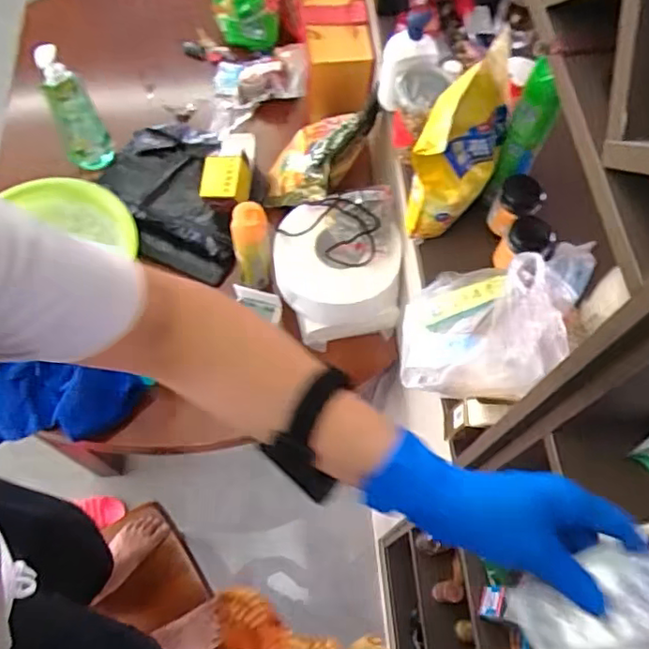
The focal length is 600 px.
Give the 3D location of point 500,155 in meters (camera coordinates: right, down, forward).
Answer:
(0.265, -0.255, 0.903)

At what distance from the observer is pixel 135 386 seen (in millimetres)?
1084

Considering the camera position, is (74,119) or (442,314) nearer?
(442,314)

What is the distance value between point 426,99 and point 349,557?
118.7 cm

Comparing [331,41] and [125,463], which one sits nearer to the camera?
[331,41]

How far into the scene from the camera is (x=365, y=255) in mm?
1062

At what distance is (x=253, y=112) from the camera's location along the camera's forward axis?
4.678 ft

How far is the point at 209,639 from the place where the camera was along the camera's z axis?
3.867 ft

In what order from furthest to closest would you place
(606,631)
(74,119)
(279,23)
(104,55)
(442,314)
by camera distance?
1. (104,55)
2. (279,23)
3. (74,119)
4. (442,314)
5. (606,631)

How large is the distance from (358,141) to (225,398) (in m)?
0.866

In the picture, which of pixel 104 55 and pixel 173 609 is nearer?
pixel 173 609

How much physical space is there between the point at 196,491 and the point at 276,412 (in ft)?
4.668

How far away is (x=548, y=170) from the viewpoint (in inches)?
38.22

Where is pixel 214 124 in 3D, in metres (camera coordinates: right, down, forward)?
(-0.251, -0.455, 1.365)

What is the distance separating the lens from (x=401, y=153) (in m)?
1.037

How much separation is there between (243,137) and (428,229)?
0.535m

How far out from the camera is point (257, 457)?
1.708 m

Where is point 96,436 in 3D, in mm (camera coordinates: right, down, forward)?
(-403, 198, 1060)

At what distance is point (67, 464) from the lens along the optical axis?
1571 millimetres

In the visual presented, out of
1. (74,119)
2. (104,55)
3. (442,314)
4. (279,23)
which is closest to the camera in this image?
(442,314)

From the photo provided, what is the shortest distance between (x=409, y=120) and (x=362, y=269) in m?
0.261

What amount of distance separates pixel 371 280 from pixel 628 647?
29.93 inches

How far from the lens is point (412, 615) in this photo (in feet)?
4.965
